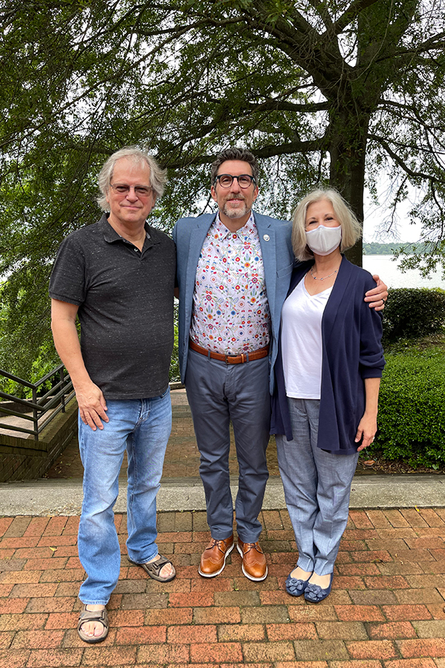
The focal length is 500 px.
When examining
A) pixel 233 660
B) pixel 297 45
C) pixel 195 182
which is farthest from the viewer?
pixel 195 182

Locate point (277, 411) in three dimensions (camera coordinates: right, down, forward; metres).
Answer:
(0.31, 0.43, 2.78)

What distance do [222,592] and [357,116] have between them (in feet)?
15.1

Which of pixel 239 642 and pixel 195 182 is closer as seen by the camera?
pixel 239 642

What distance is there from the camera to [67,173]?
5.77 metres

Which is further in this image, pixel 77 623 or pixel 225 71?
pixel 225 71

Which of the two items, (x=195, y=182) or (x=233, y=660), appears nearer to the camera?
(x=233, y=660)

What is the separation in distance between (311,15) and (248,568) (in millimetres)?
4618

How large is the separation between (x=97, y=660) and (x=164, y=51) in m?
5.80

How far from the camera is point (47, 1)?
464 centimetres

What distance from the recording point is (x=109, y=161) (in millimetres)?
2566

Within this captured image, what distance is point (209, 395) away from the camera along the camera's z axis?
2.88 m

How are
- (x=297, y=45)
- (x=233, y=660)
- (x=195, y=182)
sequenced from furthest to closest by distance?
1. (x=195, y=182)
2. (x=297, y=45)
3. (x=233, y=660)

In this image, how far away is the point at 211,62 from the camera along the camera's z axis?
541 centimetres

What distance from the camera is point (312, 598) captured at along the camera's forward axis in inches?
106

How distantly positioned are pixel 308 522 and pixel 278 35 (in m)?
4.82

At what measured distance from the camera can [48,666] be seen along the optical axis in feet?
7.64

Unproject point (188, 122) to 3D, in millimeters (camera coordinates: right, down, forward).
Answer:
(-376, -2358, 5609)

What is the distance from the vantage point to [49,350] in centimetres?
722

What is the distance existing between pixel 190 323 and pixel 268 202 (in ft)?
15.9

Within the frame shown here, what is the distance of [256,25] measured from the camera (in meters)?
4.73

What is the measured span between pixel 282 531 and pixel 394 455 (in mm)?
1943

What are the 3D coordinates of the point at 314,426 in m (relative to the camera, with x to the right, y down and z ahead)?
(0.49, 0.49, 2.70)
